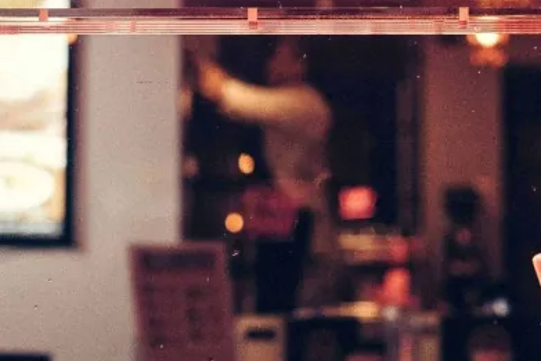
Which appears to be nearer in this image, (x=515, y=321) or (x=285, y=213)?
(x=515, y=321)

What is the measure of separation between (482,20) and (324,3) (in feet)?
1.04

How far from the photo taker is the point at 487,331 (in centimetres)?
437

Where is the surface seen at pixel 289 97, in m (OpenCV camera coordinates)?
(0.10, -0.41, 5.35)

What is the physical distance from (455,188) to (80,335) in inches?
95.5

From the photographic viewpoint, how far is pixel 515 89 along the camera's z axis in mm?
5794

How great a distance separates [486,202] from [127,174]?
205 centimetres

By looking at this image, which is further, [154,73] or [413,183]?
[413,183]

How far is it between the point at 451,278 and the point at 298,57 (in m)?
1.49

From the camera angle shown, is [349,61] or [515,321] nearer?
[515,321]

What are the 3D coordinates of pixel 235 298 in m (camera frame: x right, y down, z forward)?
(-0.15, 0.52, 4.78)

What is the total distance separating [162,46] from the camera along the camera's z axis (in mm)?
4811

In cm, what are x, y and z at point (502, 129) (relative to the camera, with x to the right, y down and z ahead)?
(122, -27, 567)

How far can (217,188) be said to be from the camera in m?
5.17

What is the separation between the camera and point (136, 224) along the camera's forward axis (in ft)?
15.8

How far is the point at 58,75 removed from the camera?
15.7 ft

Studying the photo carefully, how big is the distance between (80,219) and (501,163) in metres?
2.48

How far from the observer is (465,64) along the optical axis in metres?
4.72

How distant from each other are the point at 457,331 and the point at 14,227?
198 cm

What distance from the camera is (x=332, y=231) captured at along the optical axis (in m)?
5.55

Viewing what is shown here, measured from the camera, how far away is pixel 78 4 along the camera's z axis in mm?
2174
